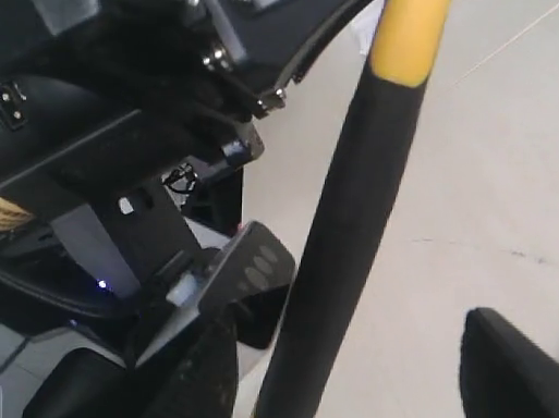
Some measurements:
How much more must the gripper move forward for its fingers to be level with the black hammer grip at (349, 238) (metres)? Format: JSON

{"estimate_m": 0.009}

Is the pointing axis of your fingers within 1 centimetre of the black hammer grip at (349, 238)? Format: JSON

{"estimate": false}

